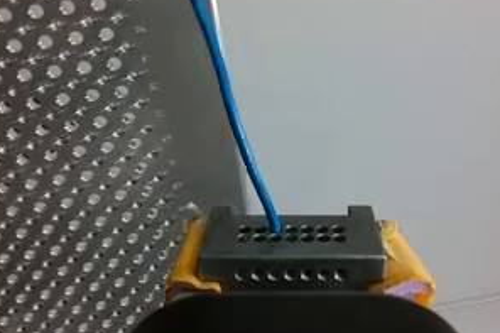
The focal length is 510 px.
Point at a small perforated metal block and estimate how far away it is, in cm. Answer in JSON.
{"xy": [323, 256], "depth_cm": 11.1}
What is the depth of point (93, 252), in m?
0.41
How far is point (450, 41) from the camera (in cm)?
103.4
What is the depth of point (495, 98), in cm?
112.0
